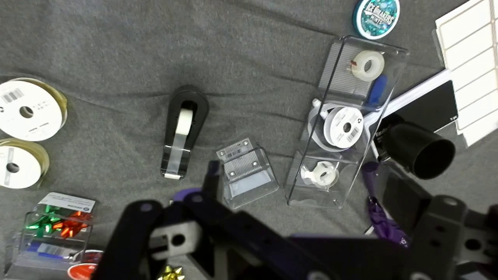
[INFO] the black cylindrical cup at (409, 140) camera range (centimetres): 52.8
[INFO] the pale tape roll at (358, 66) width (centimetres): 6.1
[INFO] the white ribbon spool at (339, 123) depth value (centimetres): 56.0
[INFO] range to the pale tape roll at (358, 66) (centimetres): 53.5
